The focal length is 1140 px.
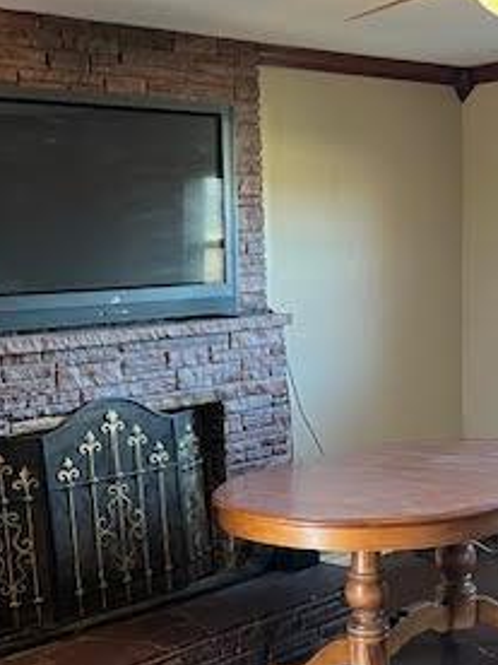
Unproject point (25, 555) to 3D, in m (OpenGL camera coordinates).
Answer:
(-0.83, -0.82, -4.13)

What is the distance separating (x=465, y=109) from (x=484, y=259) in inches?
30.6

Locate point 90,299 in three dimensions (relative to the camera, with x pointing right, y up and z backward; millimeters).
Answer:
(-587, 115, -4266)

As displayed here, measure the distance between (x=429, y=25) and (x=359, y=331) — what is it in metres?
1.50

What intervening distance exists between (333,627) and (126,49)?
2.38 metres

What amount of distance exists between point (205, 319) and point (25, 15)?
134 centimetres

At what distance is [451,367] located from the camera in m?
6.30

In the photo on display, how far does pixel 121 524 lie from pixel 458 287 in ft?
8.80

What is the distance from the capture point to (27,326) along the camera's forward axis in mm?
4080

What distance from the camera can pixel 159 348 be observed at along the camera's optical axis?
14.9ft

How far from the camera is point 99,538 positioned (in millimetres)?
4345

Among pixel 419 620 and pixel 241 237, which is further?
pixel 241 237

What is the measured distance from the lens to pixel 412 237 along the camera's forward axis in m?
6.01

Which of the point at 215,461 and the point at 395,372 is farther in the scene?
the point at 395,372

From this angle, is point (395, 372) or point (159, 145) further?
point (395, 372)

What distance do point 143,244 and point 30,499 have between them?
3.51ft

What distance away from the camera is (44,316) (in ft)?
13.5

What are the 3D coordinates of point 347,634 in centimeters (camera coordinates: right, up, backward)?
(33, -102, -378)

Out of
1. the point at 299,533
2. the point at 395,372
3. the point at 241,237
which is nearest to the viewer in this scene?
the point at 299,533

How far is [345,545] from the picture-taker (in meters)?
3.40

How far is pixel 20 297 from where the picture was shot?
4038mm

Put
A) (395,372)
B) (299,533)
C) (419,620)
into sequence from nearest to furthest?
(299,533)
(419,620)
(395,372)

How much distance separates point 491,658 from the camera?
13.7ft
